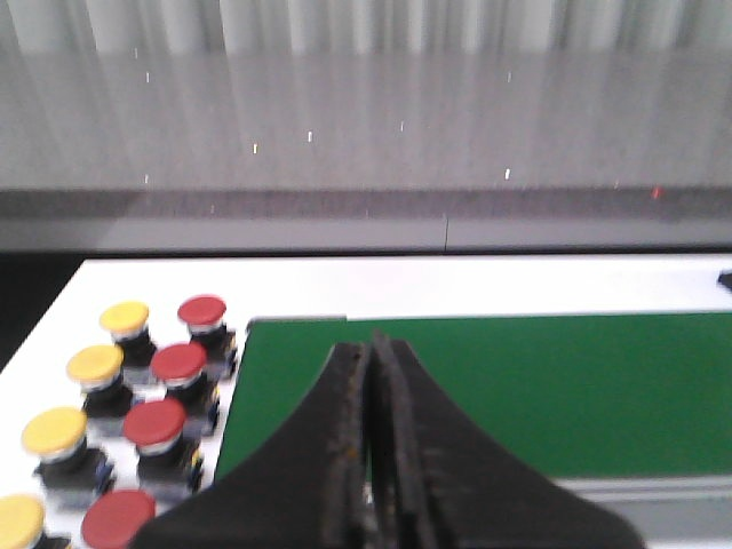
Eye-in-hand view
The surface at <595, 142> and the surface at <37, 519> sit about 65.3 centimeters from each other.
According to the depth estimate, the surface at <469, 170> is 62.3 centimeters from the camera.
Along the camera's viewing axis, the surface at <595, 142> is 68.4 centimeters out.
